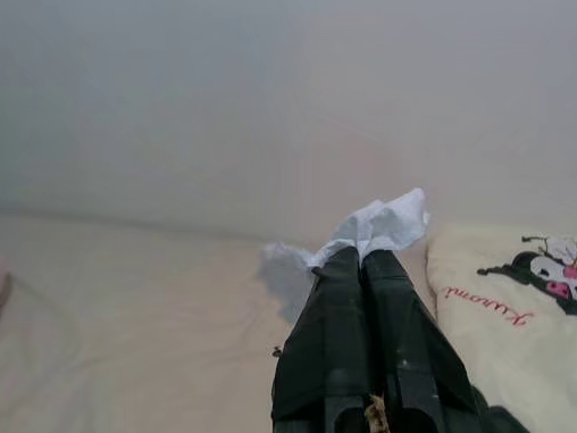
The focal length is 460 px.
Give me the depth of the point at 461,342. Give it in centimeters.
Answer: 68.8 cm.
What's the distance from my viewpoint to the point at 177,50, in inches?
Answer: 36.7 in.
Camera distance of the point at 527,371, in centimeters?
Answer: 61.7 cm.
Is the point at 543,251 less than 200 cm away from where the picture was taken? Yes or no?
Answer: Yes.
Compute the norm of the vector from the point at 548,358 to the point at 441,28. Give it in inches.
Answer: 23.3 in.
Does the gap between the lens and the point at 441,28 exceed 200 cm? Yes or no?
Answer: No.
